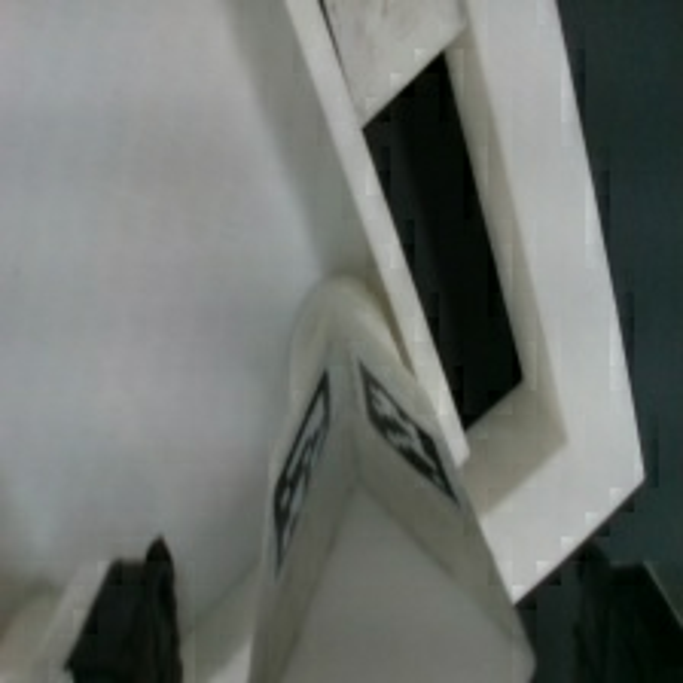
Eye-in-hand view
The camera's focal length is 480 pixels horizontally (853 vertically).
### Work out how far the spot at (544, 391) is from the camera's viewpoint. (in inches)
The depth is 5.8 inches.

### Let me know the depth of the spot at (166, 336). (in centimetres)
15.1 centimetres, roughly.

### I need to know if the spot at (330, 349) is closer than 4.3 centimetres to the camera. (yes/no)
No

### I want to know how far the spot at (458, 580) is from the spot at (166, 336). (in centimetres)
~11.1 centimetres

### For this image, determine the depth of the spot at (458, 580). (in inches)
Roughly 2.7 inches.

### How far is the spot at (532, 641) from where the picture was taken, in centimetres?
Depth: 18.4 centimetres.

